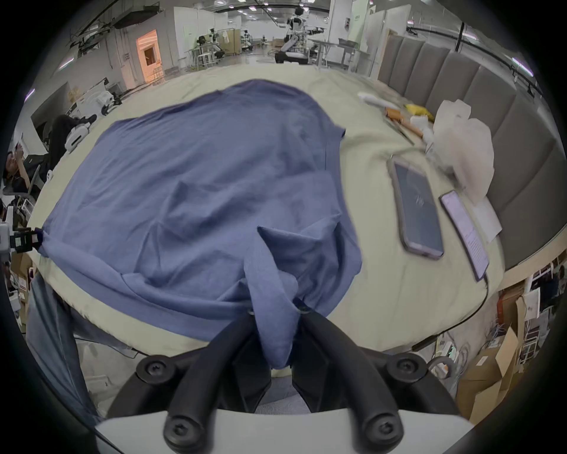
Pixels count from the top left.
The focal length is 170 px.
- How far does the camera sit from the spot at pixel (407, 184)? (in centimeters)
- 20.1 centimeters.
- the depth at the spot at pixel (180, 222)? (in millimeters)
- 146 millimeters.
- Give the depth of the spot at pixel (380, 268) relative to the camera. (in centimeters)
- 14.8 centimeters.
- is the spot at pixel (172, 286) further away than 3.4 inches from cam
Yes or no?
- Yes.
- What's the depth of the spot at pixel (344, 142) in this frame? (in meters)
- 0.236 meters.
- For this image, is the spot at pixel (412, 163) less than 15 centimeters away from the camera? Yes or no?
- No.
